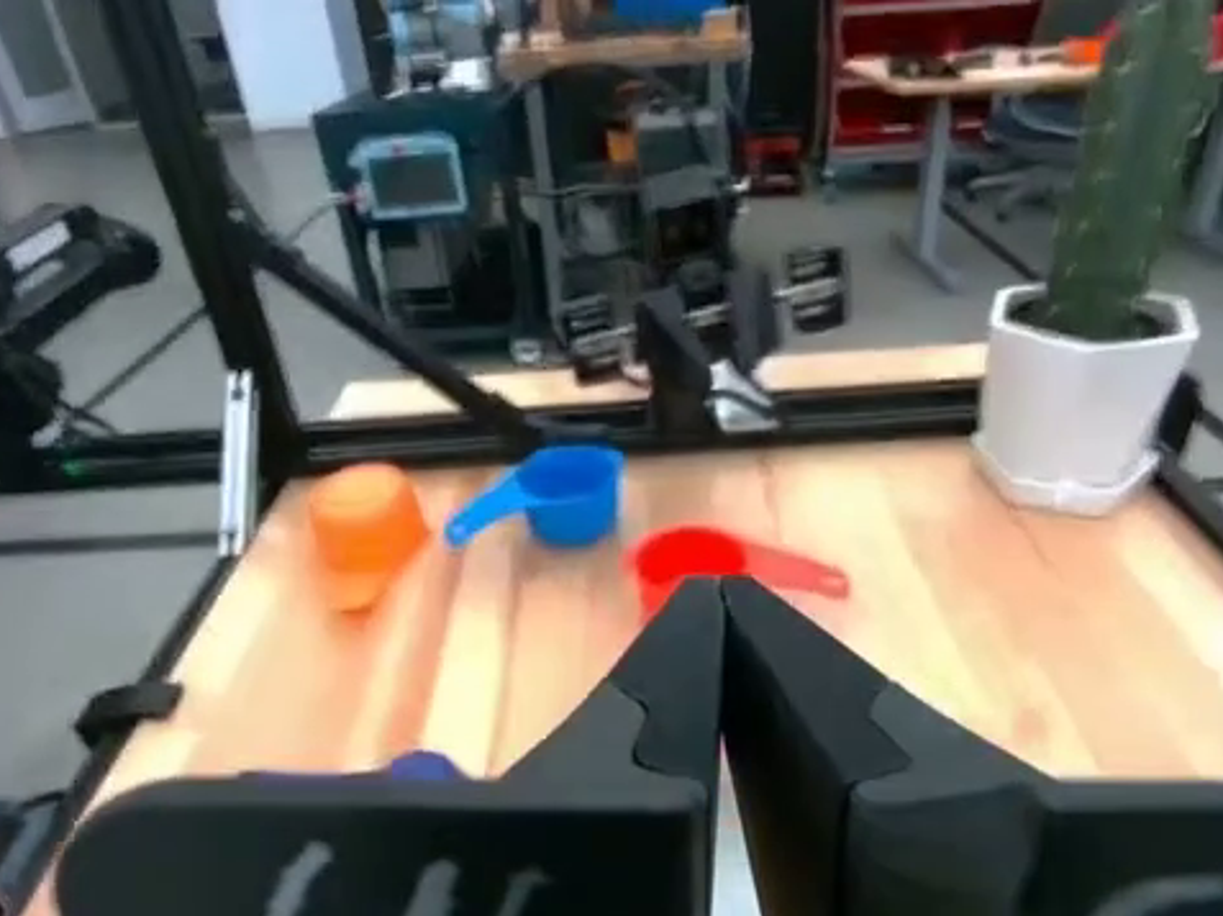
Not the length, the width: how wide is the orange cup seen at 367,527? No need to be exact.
8cm
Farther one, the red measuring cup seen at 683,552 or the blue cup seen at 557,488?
the blue cup
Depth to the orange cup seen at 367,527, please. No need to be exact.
59cm
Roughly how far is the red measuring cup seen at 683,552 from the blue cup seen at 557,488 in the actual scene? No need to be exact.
13cm
